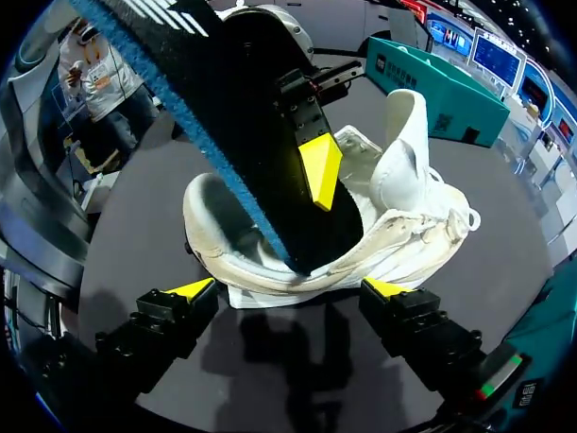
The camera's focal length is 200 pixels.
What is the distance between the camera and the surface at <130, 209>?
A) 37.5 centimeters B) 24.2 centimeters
B
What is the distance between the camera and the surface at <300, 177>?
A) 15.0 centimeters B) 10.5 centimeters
B
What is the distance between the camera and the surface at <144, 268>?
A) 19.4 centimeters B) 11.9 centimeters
A
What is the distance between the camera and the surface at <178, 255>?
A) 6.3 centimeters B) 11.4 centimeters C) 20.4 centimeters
C
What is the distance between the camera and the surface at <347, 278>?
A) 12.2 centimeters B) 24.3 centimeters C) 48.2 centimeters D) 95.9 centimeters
A
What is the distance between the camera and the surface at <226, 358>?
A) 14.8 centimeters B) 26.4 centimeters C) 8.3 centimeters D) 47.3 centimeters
A
